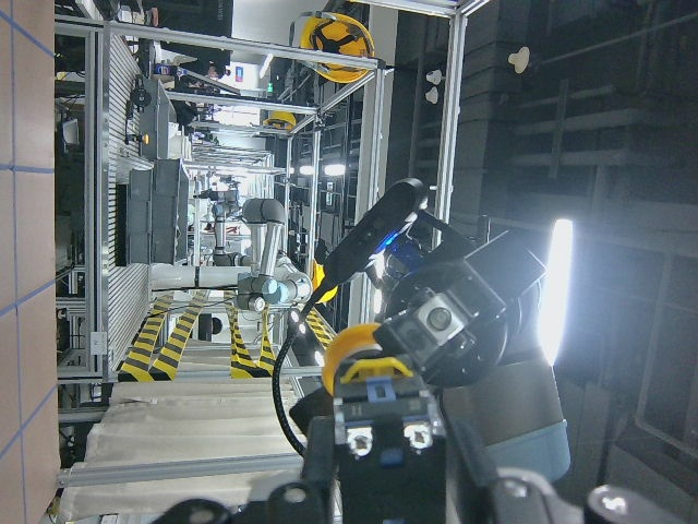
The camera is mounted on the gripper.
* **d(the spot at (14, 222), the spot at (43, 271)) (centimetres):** 16.2
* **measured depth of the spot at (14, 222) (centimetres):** 87.6
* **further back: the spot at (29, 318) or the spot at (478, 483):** spot at (29, 318)
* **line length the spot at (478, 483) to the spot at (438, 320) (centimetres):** 11.8
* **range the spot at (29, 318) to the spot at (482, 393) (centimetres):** 90.3
